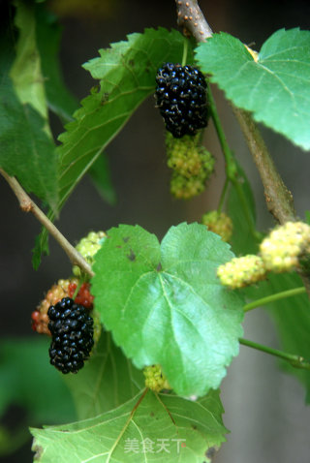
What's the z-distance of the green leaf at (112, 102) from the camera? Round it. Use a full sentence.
The depth of the green leaf at (112, 102) is 25cm.
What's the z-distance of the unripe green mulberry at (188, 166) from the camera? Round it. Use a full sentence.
The depth of the unripe green mulberry at (188, 166) is 26cm.
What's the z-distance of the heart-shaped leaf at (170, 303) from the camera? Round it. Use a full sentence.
The depth of the heart-shaped leaf at (170, 303) is 22cm.
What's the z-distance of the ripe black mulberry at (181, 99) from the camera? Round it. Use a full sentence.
The depth of the ripe black mulberry at (181, 99) is 24cm.
